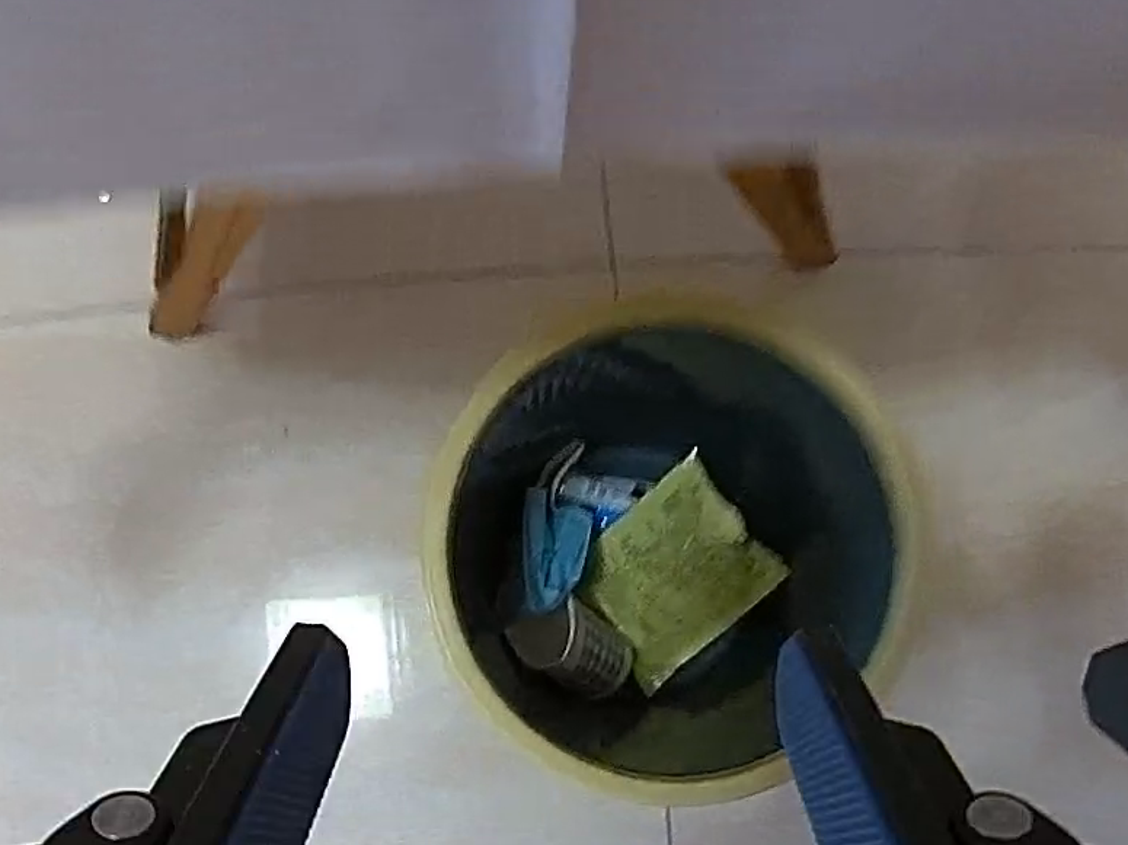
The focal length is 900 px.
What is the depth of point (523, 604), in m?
0.581
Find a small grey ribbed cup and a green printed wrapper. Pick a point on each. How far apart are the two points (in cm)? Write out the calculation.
Small grey ribbed cup: pixel (577, 643), depth ≈ 56.6 cm
Green printed wrapper: pixel (686, 570), depth ≈ 59.8 cm
Difference in the image plane ≈ 8.5 cm
Depth difference = 59.8 − 56.6 = 3.2 cm
Distance = √(difference in the image plane² + depth difference²) = √(8.5² + 3.2²) = 9.1 cm
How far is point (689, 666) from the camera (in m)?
0.596
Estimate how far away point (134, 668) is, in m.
0.623
